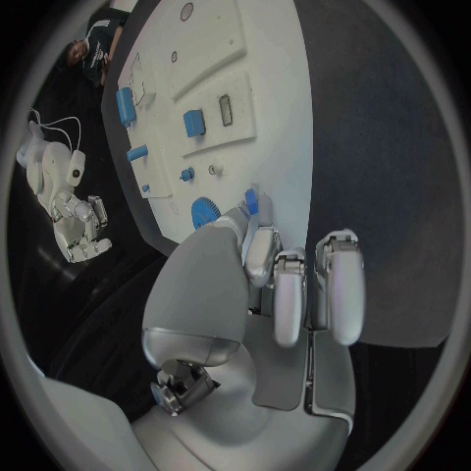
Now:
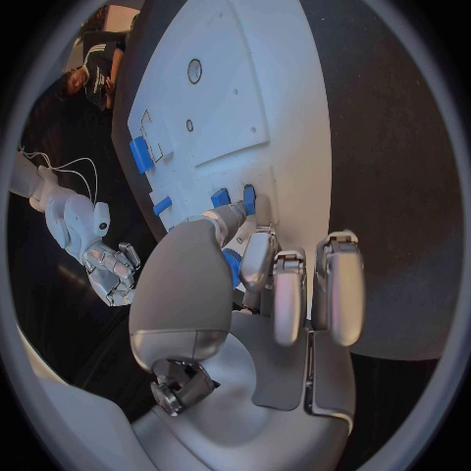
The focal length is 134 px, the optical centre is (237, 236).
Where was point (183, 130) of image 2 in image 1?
[167, 63]
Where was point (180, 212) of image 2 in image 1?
[154, 162]
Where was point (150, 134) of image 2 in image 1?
[137, 81]
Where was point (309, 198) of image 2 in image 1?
[291, 102]
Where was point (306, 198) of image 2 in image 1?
[288, 102]
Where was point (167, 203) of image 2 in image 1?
[142, 152]
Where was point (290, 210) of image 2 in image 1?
[271, 120]
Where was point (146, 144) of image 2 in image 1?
[131, 93]
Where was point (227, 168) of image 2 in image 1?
[204, 88]
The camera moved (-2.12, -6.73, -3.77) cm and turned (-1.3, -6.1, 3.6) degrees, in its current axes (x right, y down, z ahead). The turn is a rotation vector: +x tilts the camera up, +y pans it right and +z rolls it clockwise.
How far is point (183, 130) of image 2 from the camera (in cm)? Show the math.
In image 1: (167, 63)
Lens distortion: too large to triangulate
Depth by eye ≈ 14.9 cm
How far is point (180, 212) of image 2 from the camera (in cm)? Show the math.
In image 1: (154, 162)
Lens distortion: too large to triangulate
Depth by eye ≈ 26.7 cm
